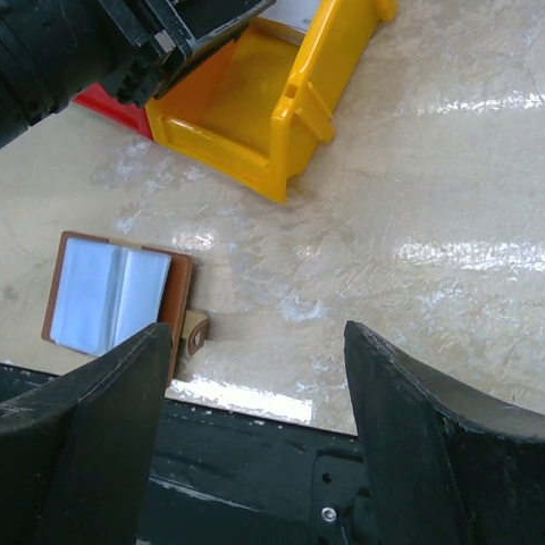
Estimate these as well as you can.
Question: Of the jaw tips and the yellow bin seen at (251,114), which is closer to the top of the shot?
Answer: the yellow bin seen at (251,114)

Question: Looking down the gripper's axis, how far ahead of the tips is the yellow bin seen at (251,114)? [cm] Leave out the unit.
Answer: 23.0

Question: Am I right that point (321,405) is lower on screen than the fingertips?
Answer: yes

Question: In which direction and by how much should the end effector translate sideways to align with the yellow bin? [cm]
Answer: left: 0.5

